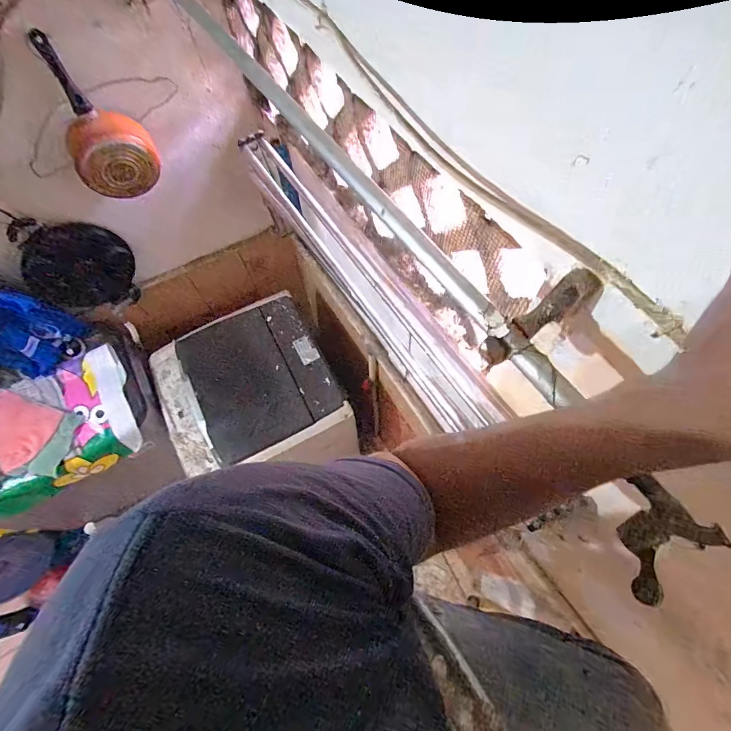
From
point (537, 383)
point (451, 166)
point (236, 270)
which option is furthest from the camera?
point (236, 270)

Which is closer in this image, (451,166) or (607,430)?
(607,430)

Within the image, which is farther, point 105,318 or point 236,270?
point 236,270

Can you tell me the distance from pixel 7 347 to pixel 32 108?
677 mm

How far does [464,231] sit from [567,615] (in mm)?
896

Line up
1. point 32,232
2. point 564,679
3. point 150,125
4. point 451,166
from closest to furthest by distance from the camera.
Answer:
point 451,166, point 564,679, point 150,125, point 32,232

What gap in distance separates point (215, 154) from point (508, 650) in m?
1.327

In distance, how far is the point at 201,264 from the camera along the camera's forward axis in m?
1.450

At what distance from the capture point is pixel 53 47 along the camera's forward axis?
807 mm

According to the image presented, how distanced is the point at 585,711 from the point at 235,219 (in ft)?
4.912

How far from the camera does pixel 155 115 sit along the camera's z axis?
0.958m

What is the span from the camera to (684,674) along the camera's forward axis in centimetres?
61.6

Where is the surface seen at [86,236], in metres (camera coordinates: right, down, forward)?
(-0.869, -0.403, 1.205)

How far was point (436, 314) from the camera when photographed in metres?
0.767

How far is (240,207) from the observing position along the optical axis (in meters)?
1.339

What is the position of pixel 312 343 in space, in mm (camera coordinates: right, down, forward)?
(-188, -78, 1358)

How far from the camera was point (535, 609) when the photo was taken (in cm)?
114.3

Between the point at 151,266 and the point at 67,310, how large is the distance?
0.331 m

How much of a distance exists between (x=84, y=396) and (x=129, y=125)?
34.34 inches

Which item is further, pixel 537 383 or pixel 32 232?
pixel 32 232

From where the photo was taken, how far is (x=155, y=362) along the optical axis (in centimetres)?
137.5

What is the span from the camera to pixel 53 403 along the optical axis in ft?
4.121

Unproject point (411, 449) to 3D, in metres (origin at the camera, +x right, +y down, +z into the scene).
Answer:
(0.041, 0.076, 0.349)
